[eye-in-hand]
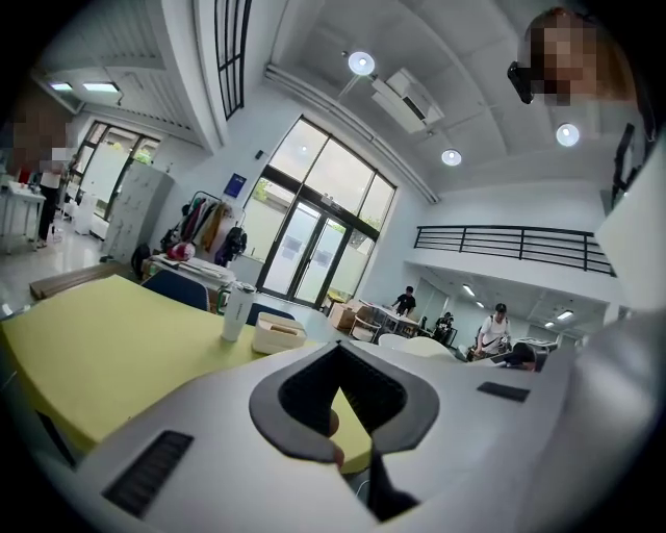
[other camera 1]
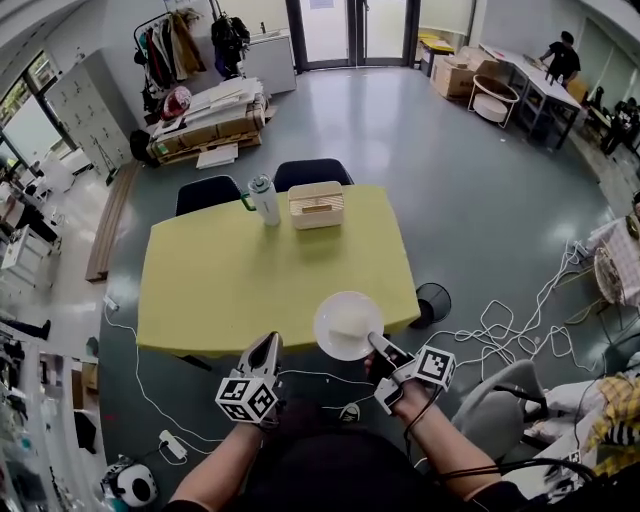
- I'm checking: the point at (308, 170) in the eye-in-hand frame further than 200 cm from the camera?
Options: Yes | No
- Yes
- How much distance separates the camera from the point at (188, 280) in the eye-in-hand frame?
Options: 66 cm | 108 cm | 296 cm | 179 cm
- 66 cm
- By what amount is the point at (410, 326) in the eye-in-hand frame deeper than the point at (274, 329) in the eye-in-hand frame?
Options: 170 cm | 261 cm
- 261 cm
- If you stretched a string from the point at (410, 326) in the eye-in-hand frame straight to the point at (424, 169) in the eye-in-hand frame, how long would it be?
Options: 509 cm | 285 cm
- 509 cm
